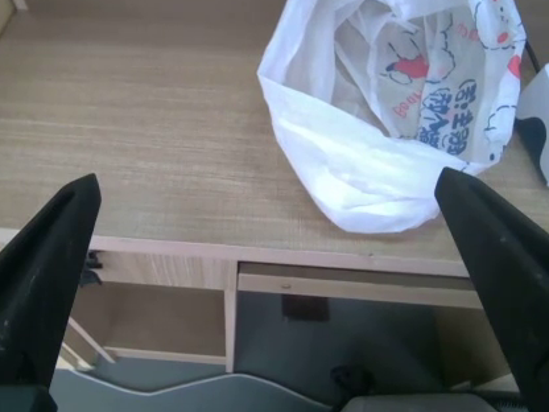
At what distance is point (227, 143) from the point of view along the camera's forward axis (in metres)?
0.444

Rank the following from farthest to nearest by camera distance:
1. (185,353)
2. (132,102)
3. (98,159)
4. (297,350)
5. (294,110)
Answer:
(297,350) > (185,353) > (132,102) > (98,159) > (294,110)

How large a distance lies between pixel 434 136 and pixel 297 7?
0.191m

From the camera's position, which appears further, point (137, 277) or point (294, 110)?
point (137, 277)

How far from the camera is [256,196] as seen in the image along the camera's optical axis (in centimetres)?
41.2

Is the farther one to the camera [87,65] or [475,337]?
[475,337]

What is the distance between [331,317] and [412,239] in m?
0.714

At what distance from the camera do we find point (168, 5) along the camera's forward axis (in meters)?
0.566

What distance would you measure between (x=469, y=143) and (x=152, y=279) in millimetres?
356

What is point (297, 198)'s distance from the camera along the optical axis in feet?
1.365

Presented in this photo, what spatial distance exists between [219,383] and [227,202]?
2.272 feet

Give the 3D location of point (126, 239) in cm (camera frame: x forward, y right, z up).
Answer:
(37.2, -13.2, -3.0)

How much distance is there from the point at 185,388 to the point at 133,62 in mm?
733

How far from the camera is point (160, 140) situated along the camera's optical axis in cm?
43.6

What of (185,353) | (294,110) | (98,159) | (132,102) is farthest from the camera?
(185,353)

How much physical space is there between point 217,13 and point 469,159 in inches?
14.31

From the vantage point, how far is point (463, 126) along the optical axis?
45.0 centimetres

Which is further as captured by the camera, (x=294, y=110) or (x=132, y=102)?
(x=132, y=102)

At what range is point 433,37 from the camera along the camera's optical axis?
21.22 inches

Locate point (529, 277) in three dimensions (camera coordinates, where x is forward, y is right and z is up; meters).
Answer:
(0.094, 0.052, -0.015)

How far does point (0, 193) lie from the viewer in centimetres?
38.1

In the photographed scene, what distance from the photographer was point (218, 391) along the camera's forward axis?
3.126 ft

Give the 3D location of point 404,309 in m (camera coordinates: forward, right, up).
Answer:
(1.122, 0.322, -0.260)
